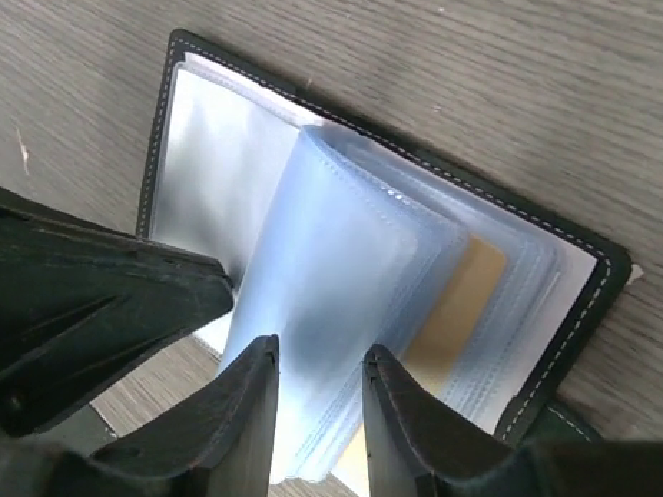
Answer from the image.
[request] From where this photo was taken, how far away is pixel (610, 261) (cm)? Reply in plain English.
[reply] I'd say 12.2cm.
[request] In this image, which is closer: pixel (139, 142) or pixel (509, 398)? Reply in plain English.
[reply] Going with pixel (509, 398).
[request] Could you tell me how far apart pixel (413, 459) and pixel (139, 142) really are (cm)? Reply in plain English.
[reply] Close to 18.9cm.
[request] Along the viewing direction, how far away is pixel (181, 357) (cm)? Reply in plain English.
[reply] Estimated at 22.9cm.
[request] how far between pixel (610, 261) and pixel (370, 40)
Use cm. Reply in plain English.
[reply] Estimated: 8.4cm.
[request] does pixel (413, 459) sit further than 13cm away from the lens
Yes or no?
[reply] No
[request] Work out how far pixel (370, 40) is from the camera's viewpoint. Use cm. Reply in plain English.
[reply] Its depth is about 15.4cm.
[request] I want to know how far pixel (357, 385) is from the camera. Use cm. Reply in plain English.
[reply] Looks like 15.9cm.
